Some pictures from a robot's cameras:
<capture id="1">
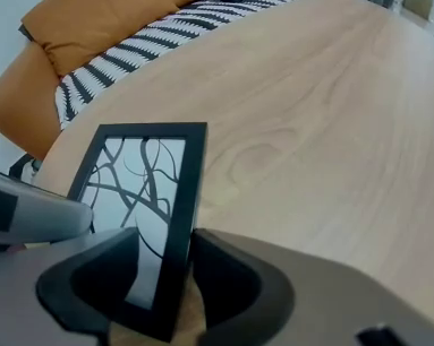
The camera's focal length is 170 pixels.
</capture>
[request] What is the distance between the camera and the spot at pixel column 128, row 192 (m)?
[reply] 0.113 metres
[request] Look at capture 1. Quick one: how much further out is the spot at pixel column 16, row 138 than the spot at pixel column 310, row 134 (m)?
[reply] 0.025 metres
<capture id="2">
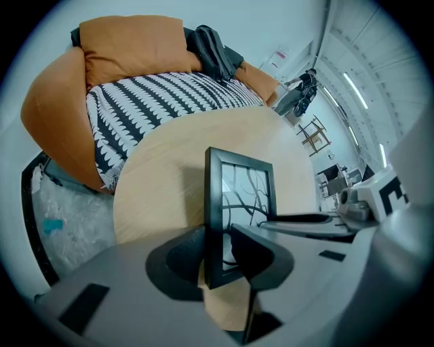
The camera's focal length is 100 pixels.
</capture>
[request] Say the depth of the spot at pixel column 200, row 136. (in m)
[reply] 0.169 metres
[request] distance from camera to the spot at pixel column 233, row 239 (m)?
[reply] 0.095 metres
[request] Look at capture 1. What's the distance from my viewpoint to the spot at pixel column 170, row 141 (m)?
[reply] 0.125 metres
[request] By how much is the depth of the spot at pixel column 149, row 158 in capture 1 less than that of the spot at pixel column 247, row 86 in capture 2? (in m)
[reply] 0.756 metres
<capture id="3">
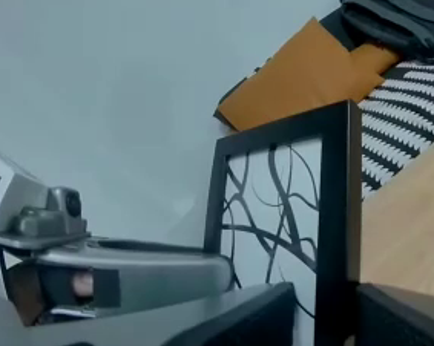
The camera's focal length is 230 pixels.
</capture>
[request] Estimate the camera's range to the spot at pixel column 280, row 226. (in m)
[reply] 0.118 metres
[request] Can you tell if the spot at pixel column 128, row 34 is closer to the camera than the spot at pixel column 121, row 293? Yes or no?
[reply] No
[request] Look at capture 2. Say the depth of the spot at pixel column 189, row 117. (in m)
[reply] 0.175 metres
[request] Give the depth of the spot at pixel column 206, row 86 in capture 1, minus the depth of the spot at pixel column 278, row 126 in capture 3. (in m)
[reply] 0.045 metres
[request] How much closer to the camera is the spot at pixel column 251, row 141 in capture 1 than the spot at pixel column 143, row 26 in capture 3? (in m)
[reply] 0.775 metres
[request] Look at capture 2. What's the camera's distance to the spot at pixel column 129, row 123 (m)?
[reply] 0.197 metres
